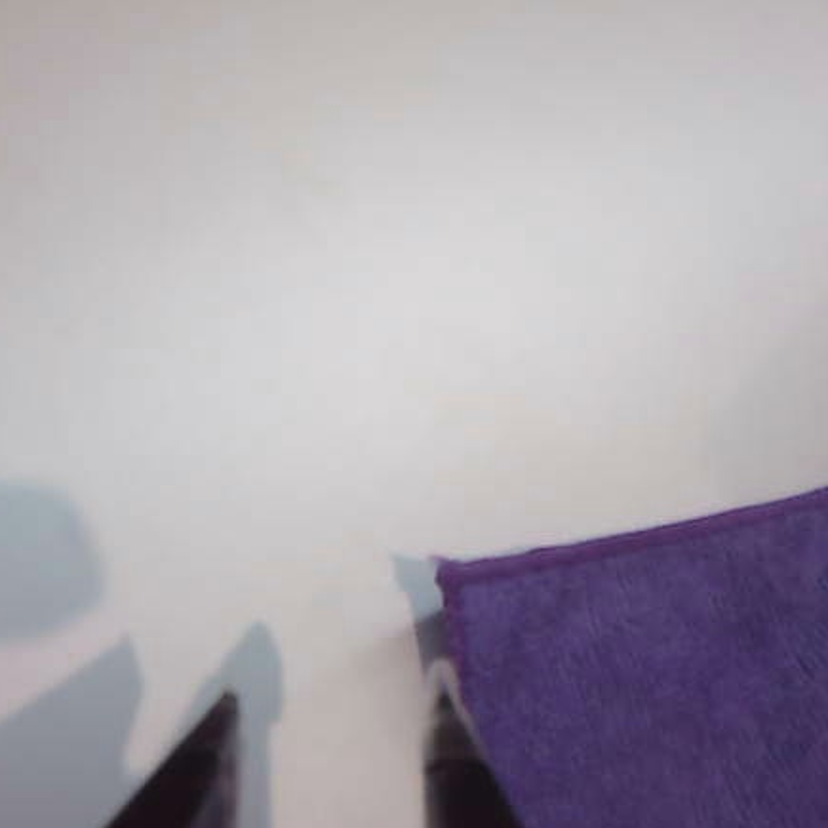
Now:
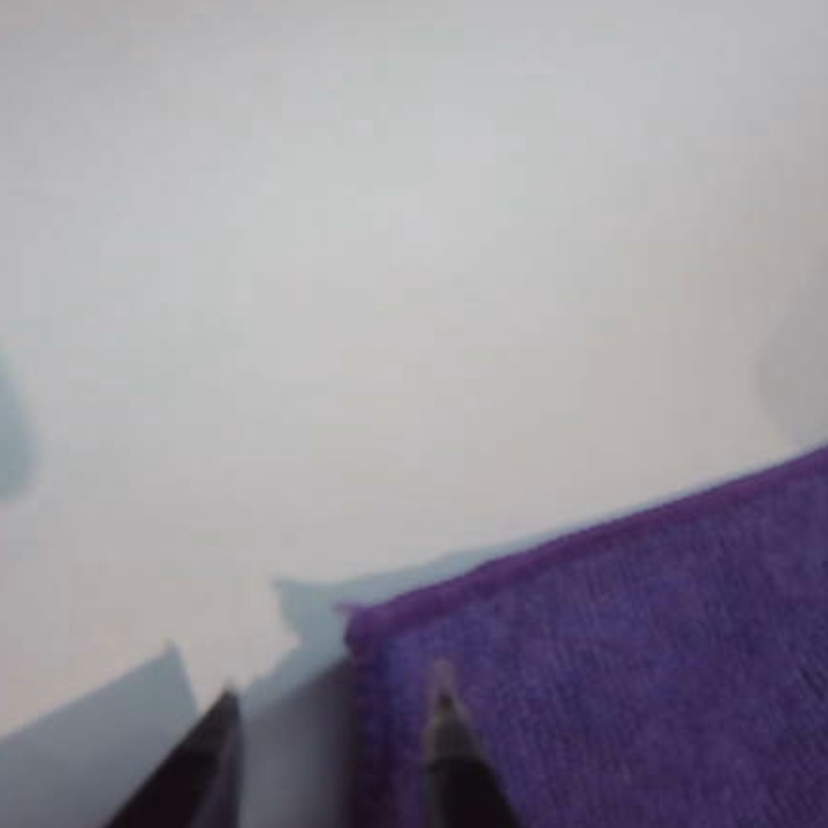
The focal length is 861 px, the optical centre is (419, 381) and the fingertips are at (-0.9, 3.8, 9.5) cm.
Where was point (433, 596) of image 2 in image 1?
[499, 565]
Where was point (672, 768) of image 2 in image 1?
[686, 716]
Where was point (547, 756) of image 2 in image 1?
[585, 695]
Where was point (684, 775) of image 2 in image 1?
[696, 724]
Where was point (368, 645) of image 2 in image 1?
[451, 586]
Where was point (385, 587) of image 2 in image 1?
[466, 551]
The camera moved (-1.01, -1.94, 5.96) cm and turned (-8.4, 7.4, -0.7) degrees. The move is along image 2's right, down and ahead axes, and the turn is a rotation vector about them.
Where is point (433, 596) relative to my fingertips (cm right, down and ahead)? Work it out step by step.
In image 1: (499, 565)
Lens distortion: small
With the camera's turn undone = (499, 565) rotated by (8.4, -7.4, 0.7) degrees = (385, 436)
Parallax in y = 436 - 596 = -160 px
Pixels from centre = 436 - 381 = 55 px
Depth = (focal length × move down - pixels from centre × move ahead) / parallax = (861 × (-1.94) - 55 × 5.96) / (-160) = (-1670.34 - 327.8) / (-160) = -1998.14 / (-160) = 12.5 cm
Right of the camera = (x - centre x) × depth / focal length = (433 - 419) × 12.5 / 861 = 0.2 cm
Down from the camera = (y - centre y) × depth / focal length = (596 - 381) × 12.5 / 861 = 3.1 cm
Offset = (right, down, depth) - fingertips = (0.2, 3.1, 12.5) - (-0.9, 3.8, 9.5) = (1.1, -0.7, 3.0) cm
Between the fingers? no
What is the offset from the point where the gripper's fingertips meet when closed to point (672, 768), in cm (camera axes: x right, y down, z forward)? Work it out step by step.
In image 1: (686, 716)
Lens distortion: small
With the camera's turn undone = (686, 716) rotated by (8.4, -7.4, 0.7) degrees = (556, 572)
Parallax in y = 572 - 768 = -196 px
Pixels from centre = 572 - 381 = 191 px
Depth = (focal length × move down - pixels from centre × move ahead) / parallax = (861 × (-1.94) - 191 × 5.96) / (-196) = (-1670.34 - 1138.36) / (-196) = -2808.7 / (-196) = 14.3 cm
Right of the camera = (x - centre x) × depth / focal length = (672 - 419) × 14.3 / 861 = 4.2 cm
Down from the camera = (y - centre y) × depth / focal length = (768 - 381) × 14.3 / 861 = 6.4 cm
Offset = (right, down, depth) - fingertips = (4.2, 6.4, 14.3) - (-0.9, 3.8, 9.5) = (5.1, 2.6, 4.8) cm
Between the fingers? no
